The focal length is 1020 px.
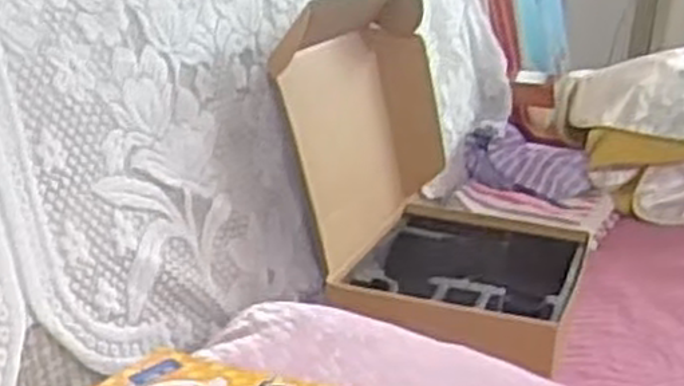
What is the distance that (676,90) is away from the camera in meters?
1.829

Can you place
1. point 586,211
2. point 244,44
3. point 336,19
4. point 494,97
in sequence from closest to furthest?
point 244,44
point 336,19
point 586,211
point 494,97

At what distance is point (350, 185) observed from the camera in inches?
49.84

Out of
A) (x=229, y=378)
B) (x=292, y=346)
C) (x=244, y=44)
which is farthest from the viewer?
(x=244, y=44)

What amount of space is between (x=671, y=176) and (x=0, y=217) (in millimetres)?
1381

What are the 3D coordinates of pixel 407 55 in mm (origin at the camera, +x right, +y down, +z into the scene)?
(92, -195, 1479)

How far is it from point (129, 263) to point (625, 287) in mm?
837

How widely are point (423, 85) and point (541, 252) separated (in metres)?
0.296

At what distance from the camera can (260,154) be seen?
3.629 ft

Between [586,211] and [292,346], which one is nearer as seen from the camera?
[292,346]

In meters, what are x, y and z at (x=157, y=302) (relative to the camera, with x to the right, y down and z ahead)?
(-0.166, 0.098, 0.904)

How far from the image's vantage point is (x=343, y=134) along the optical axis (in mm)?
1263

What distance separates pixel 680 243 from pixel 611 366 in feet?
1.853

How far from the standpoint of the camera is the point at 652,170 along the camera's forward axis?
73.19 inches

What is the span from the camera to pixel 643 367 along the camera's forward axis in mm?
1235

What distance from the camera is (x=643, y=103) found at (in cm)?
183.0

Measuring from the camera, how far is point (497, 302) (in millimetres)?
1214

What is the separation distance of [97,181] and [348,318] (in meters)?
0.244

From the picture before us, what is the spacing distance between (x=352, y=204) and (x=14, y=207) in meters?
0.590

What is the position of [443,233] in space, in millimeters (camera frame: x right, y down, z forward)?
(142, 58, 1446)

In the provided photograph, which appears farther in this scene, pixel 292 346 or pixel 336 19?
pixel 336 19

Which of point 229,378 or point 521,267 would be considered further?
point 521,267

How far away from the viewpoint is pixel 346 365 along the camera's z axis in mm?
776
